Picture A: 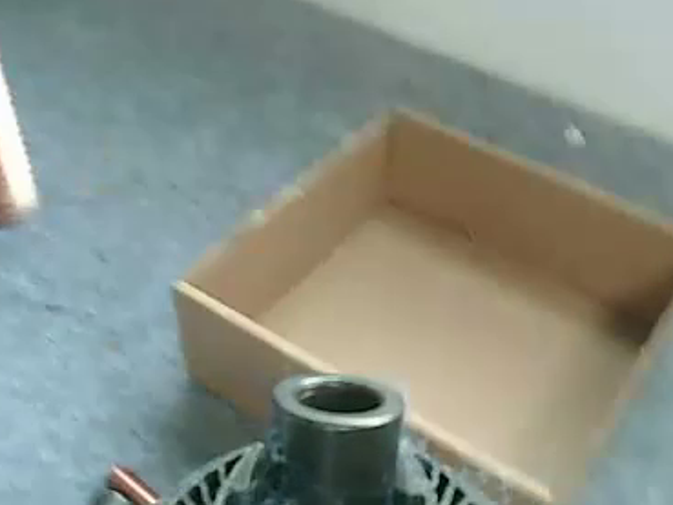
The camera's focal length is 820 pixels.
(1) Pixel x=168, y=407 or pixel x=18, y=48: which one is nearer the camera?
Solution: pixel x=168, y=407
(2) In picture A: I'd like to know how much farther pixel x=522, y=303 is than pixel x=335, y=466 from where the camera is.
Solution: 26.2cm
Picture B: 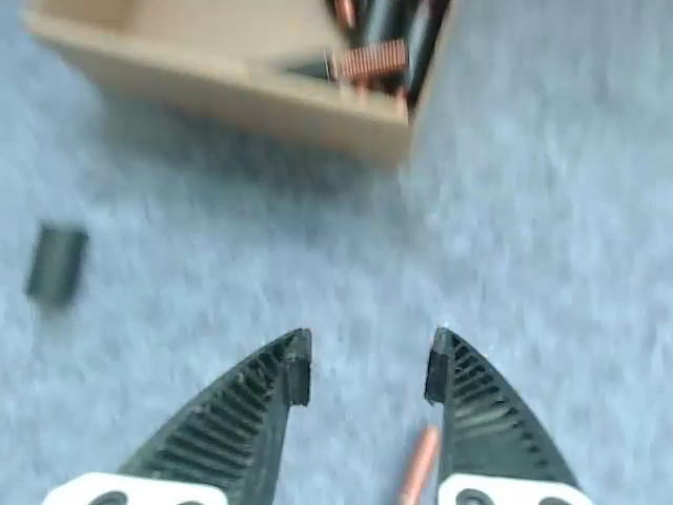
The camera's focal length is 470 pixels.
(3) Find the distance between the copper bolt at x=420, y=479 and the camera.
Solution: 17.9cm
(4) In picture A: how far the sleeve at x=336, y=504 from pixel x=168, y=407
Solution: 22.5cm
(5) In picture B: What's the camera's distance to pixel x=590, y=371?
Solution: 18.5cm
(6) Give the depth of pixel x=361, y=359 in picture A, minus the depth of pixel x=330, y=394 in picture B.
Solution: 14.8cm
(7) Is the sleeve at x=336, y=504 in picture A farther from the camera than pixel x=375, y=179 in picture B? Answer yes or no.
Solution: no
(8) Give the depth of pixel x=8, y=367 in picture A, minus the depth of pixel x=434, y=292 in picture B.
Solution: 13.9cm
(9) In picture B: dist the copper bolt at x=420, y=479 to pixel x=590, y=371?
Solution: 7.8cm
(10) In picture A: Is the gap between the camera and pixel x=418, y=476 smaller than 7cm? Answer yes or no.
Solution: no
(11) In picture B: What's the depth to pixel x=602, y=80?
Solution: 20.4cm
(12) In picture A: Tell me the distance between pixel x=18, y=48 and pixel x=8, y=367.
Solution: 26.0cm
